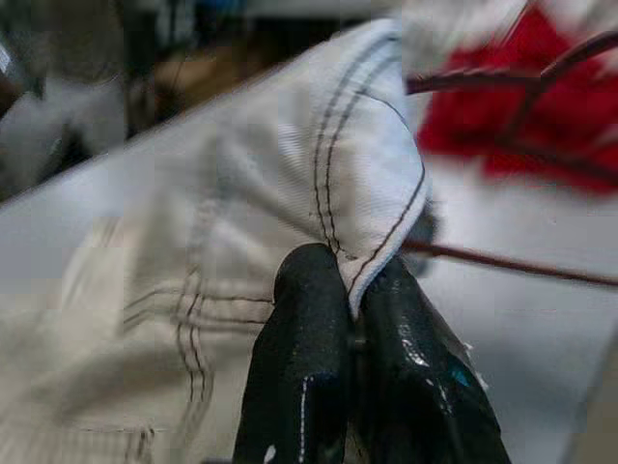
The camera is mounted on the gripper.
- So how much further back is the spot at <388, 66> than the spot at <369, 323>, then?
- about 3.5 cm
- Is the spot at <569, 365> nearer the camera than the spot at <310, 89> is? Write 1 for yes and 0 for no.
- 0
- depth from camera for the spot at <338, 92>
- about 9.9 cm
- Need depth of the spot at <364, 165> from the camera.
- about 8.5 cm
